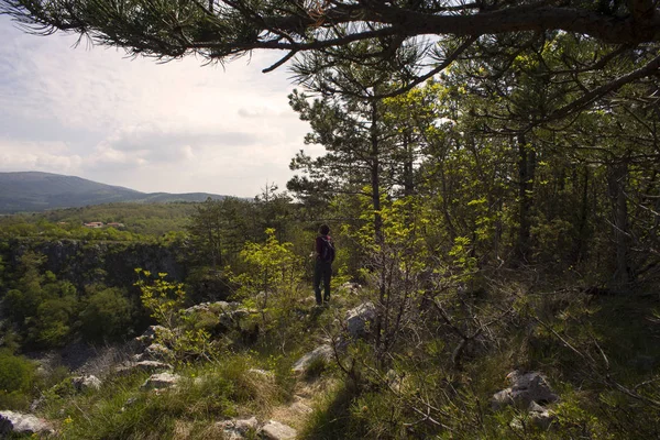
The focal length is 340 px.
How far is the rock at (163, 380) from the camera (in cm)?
351.6
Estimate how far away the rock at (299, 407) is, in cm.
370.3
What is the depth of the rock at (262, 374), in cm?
399.8
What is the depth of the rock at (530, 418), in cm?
216.8
